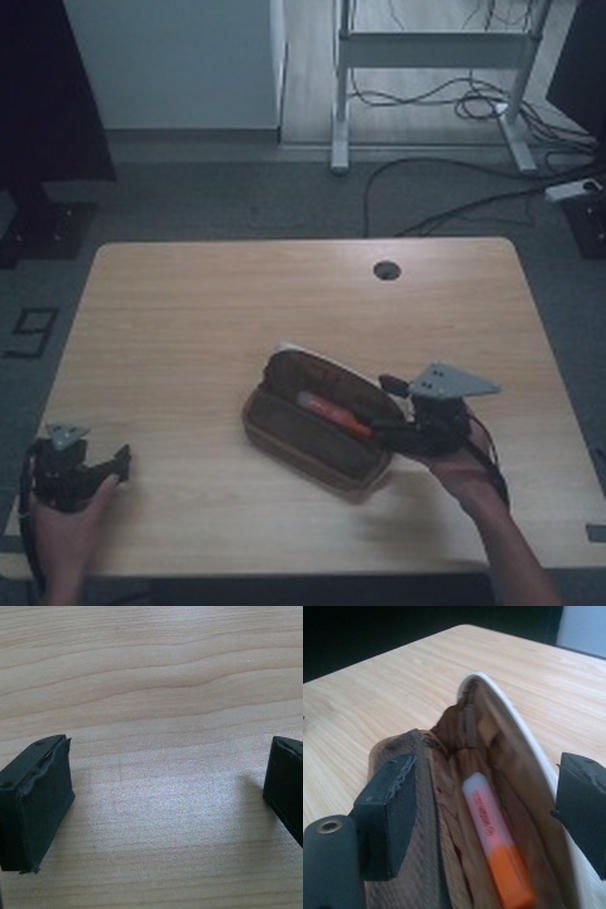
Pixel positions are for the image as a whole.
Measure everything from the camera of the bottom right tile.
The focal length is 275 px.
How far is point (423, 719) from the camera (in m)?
0.370
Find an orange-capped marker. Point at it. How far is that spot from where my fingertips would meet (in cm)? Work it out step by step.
Where the fingertips would meet: pixel (485, 773), depth ≈ 11.2 cm
Orange-capped marker: pixel (494, 839), depth ≈ 20.4 cm
Ahead = object depth - fingertip depth = 20.4 - 11.2 = 9.2 cm
Right of the fingertips ≈ 1.4 cm
Down from the fingertips ≈ 5.4 cm
Distance = √(ahead² + right² + down²) = √(9.2² + 1.4² + 5.4²) = 10.8 cm
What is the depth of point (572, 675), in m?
0.428
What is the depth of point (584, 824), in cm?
8.2
